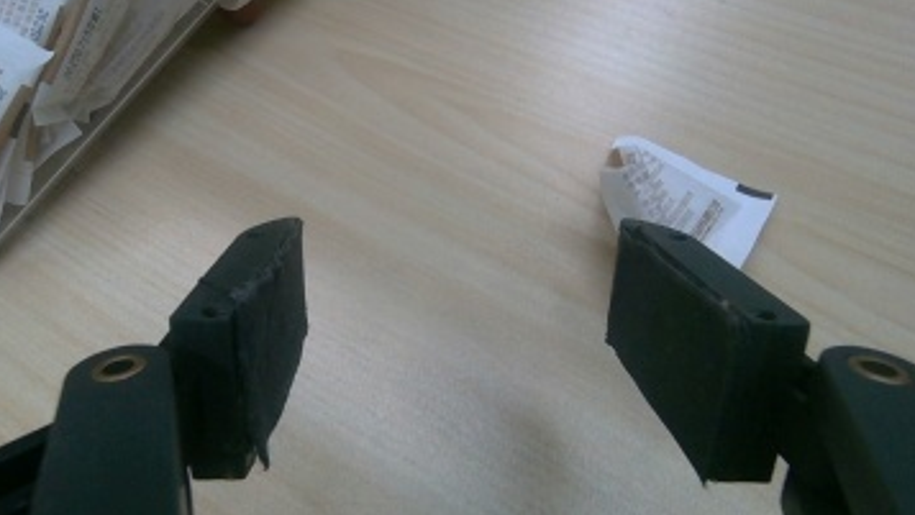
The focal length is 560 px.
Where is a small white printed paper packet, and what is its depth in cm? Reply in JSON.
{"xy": [688, 198], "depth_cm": 15.8}
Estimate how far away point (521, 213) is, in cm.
16.5
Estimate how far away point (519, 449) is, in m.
0.13
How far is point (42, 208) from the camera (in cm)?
16.1
